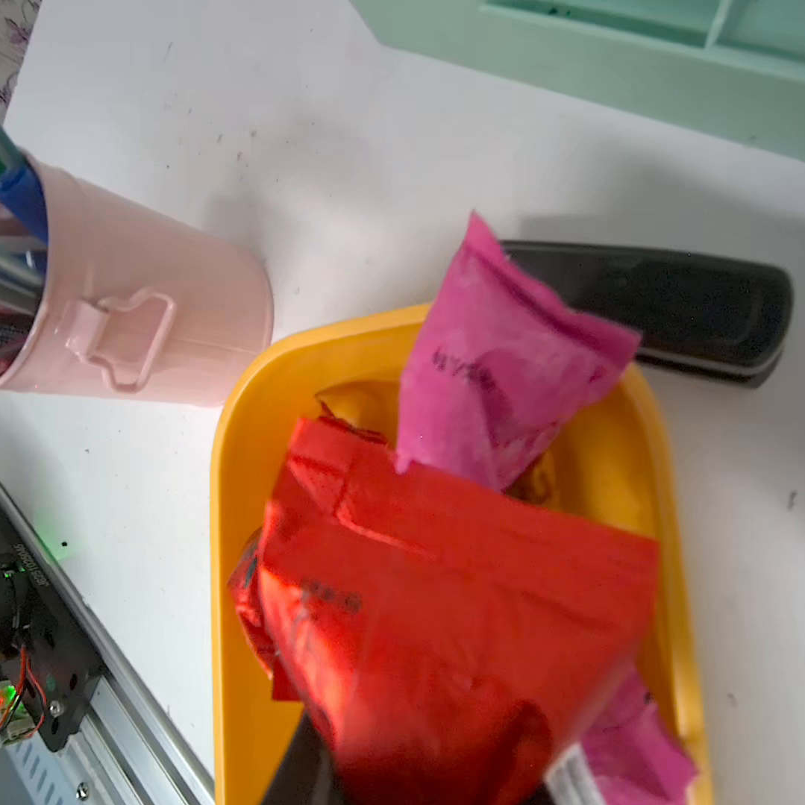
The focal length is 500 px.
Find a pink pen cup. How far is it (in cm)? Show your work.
Position in the image: (156, 308)
Opposite edges: (46, 281), (271, 327)
Size in the image = sqrt((271 - 46)**2 + (327 - 281)**2) = 230 px
Actual size ~ 10.7 cm
Depth = focal length * actual size / size in the image = 500 * 10.7 / 230 = 23.3 cm
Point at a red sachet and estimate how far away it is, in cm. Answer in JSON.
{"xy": [445, 612], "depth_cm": 6.9}
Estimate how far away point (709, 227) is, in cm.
18.1
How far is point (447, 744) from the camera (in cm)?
6.1
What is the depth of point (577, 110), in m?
0.204
